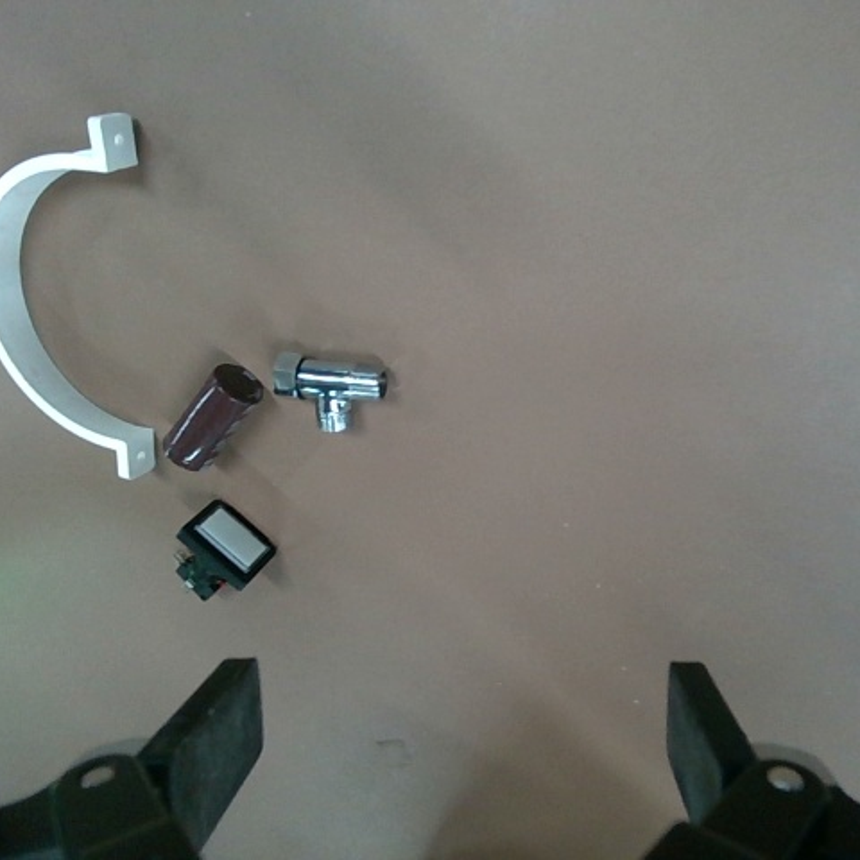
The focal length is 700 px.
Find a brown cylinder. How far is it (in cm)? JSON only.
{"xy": [214, 414], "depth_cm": 37.7}
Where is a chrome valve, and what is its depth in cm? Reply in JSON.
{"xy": [332, 382], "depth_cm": 36.2}
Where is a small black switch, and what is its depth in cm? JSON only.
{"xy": [224, 549], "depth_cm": 40.7}
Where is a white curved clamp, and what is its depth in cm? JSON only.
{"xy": [17, 305], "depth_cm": 39.8}
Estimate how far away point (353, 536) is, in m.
0.419
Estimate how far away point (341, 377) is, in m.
0.362
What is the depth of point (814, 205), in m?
0.308
